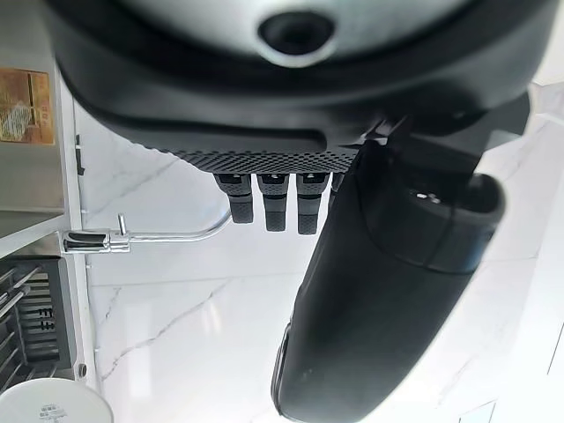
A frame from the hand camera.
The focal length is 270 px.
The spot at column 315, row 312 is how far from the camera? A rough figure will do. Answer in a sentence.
The z-distance from the camera to the spot at column 315, row 312 is 78mm.
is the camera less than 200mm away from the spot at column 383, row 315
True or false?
True
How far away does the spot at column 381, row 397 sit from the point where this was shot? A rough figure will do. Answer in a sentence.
From the viewpoint of this photo, the spot at column 381, row 397 is 80mm away.
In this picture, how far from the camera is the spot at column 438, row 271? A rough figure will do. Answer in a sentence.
The picture puts the spot at column 438, row 271 at a depth of 61mm.
